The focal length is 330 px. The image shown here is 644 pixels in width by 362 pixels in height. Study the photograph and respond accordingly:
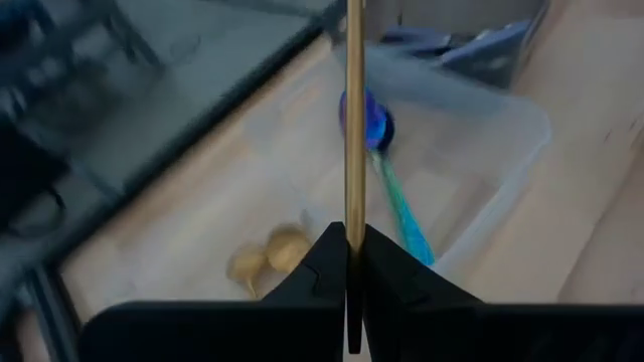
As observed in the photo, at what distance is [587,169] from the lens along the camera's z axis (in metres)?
0.264

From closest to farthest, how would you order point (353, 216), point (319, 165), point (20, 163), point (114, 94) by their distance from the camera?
1. point (353, 216)
2. point (319, 165)
3. point (20, 163)
4. point (114, 94)

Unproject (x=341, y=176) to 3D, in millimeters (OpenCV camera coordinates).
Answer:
(17, -8, 326)

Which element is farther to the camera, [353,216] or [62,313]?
[62,313]

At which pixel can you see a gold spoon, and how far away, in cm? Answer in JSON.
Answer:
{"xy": [353, 120], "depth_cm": 10.3}

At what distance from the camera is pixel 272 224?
31.4 cm

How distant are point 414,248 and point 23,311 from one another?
376 mm

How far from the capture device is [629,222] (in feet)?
0.764

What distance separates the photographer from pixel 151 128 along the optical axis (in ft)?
6.514

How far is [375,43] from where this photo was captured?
1.433 feet

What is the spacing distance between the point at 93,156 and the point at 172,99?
1.935 ft

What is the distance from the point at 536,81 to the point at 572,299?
222 millimetres

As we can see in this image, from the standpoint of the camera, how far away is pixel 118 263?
33.7 centimetres

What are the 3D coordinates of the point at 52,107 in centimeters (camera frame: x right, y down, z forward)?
(-182.8, -52.1, 216.9)

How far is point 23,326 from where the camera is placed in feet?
1.011

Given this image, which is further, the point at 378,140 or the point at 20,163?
the point at 20,163

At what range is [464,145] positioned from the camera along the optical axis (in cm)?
31.0

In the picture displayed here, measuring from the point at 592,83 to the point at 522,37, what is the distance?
0.300 feet
